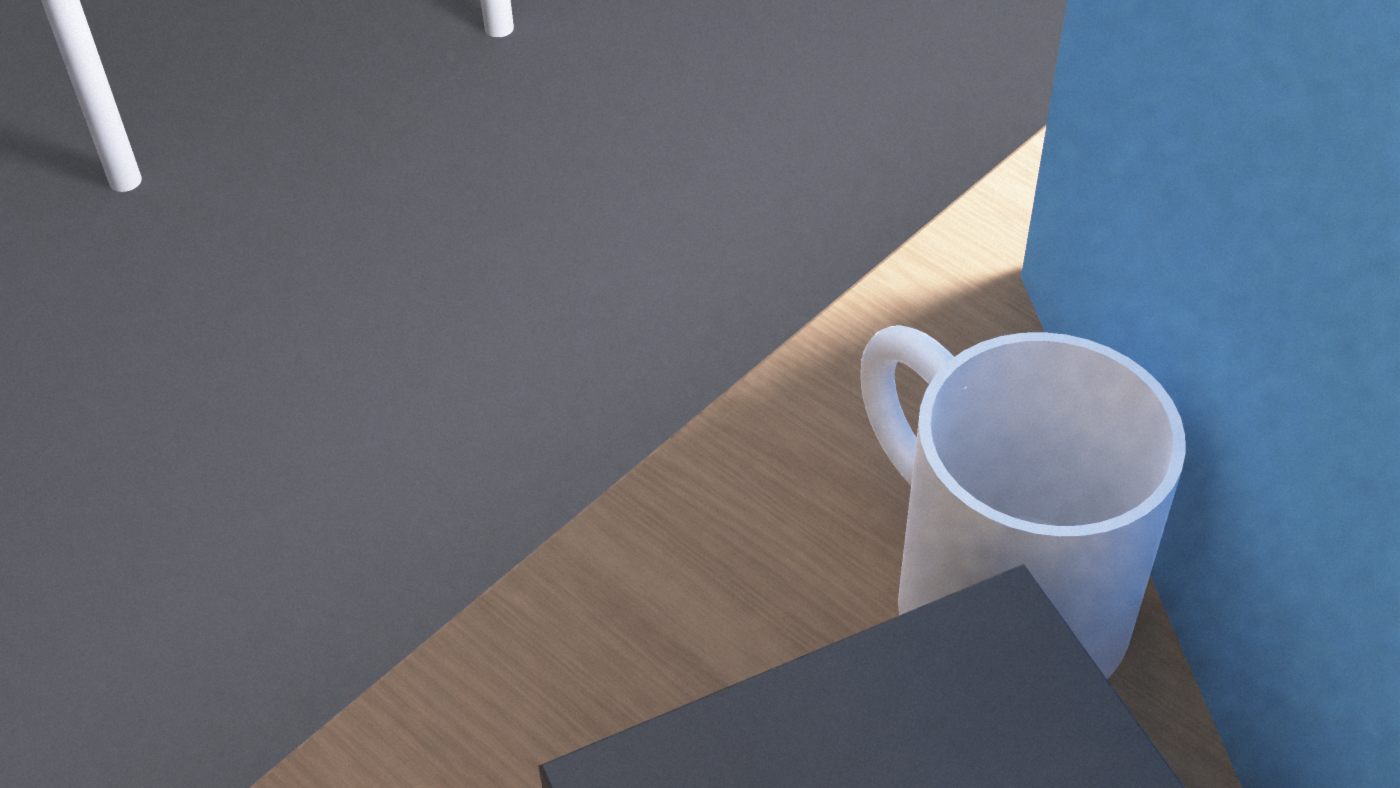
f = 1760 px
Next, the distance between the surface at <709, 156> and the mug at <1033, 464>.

1.095m

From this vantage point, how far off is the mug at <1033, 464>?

0.500m

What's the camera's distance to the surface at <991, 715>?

0.378m

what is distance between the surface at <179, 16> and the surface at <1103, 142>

1.403m

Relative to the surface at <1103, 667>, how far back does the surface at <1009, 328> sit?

0.096m

